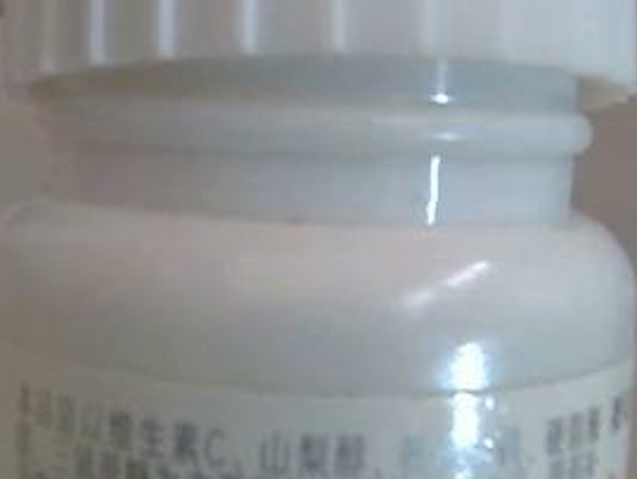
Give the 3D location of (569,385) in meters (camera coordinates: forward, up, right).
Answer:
(0.056, -0.008, 0.014)

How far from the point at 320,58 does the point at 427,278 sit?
1.3 centimetres

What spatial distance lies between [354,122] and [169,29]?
11 mm

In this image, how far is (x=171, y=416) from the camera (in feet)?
0.162

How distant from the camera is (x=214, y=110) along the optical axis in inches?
1.99

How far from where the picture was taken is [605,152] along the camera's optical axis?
1.719 feet

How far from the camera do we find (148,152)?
0.052 m

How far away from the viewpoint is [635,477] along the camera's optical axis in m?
0.319

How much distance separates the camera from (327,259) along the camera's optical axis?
5.0cm

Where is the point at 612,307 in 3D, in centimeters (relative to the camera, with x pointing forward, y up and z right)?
(5.9, -0.4, 1.8)

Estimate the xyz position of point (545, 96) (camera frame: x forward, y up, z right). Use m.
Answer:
(0.057, 0.009, 0.014)

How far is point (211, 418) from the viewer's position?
0.161 feet

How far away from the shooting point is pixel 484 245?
0.054 m

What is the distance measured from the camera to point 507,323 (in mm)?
52
